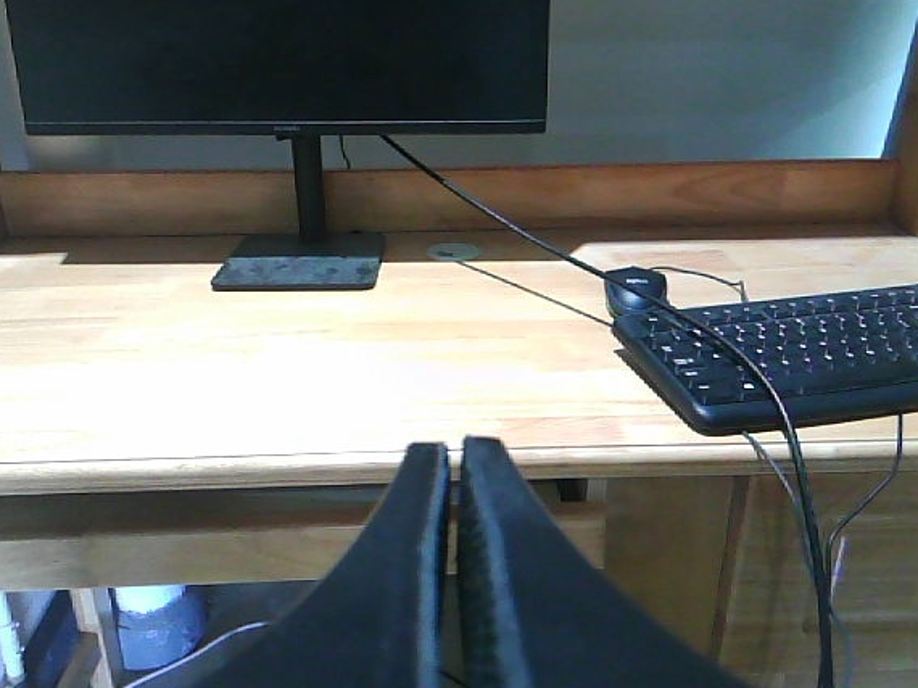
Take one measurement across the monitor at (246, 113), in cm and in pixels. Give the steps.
Physical size ≈ 53.4 cm
Edge pixels: (23, 113), (543, 113)
Size in pixels = 543 - 23 = 520 px
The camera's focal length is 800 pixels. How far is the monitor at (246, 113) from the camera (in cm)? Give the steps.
Distance = focal length × physical size / size in pixels = 800 × 53.4 / 520 = 82.2 cm
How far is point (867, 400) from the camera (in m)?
0.590
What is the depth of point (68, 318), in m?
0.760
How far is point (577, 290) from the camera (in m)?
0.833
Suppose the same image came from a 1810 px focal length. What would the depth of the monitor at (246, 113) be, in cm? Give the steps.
Distance = focal length × physical size / size in pixels = 1810 × 53.4 / 520 = 185.9 cm
